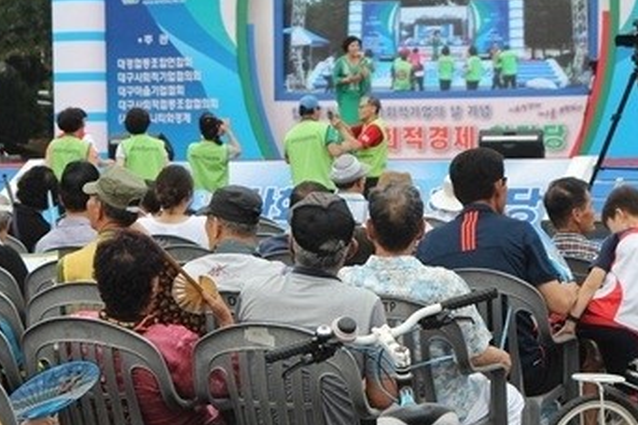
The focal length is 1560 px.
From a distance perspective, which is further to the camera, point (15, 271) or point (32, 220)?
point (32, 220)

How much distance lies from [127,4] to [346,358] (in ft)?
51.7

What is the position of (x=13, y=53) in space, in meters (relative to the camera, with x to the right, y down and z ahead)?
(-6.82, -3.58, 34.63)

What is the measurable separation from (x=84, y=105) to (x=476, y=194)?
1398cm

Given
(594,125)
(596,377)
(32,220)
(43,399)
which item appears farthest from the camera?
(594,125)

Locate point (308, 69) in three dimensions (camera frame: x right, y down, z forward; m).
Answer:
(-0.14, -1.87, 20.51)

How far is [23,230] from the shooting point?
917cm

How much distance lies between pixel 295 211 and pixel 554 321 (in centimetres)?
195

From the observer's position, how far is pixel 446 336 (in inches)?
203

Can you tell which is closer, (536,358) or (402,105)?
(536,358)

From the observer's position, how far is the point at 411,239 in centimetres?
543

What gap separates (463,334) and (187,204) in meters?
2.68

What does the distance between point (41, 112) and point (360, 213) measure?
29.3 metres

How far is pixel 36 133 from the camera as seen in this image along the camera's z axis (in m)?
38.6

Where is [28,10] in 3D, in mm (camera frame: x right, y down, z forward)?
(-5922, -4138, 31646)

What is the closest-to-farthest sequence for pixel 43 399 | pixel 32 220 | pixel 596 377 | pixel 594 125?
pixel 43 399 → pixel 596 377 → pixel 32 220 → pixel 594 125

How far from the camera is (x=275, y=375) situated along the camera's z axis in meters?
4.75

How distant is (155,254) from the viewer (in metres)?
4.98

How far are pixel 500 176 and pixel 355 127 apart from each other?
927cm

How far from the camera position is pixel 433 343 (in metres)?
5.38

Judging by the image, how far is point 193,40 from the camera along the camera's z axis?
1990cm

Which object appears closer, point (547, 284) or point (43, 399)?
point (43, 399)

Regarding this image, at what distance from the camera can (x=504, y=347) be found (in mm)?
6114
